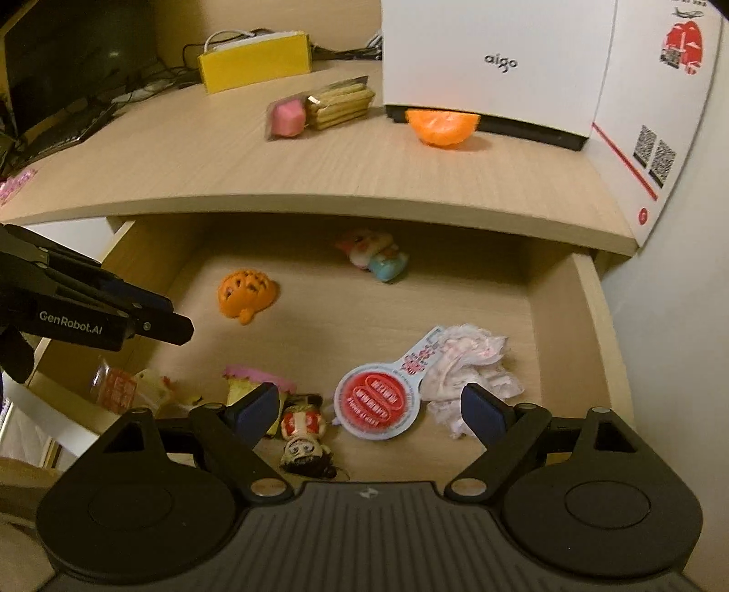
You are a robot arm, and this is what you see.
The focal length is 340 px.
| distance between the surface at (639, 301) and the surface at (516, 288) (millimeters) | 133 |
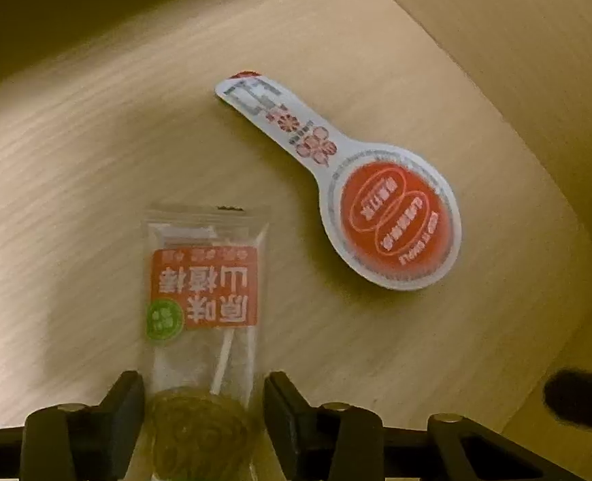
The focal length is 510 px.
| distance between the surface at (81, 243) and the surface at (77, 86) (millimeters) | 60 |
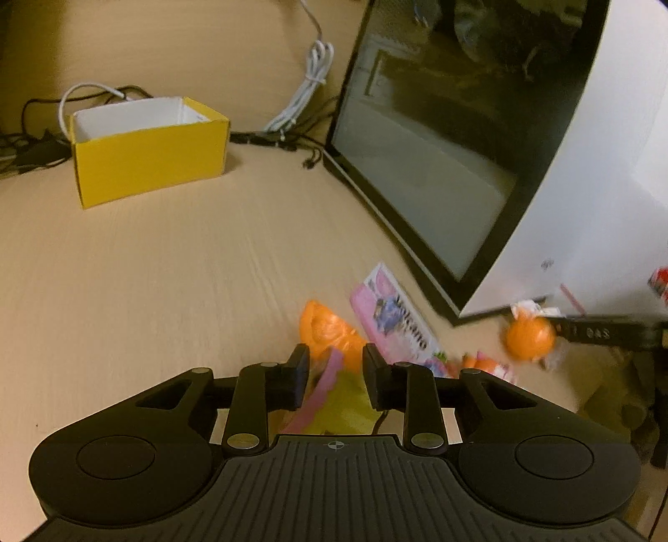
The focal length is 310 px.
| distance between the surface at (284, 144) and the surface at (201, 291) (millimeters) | 362 |
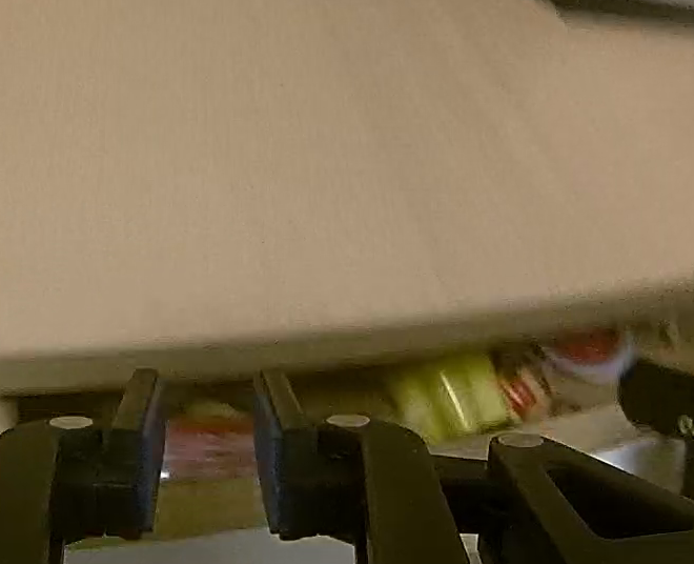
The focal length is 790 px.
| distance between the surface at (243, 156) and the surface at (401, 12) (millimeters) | 123 |
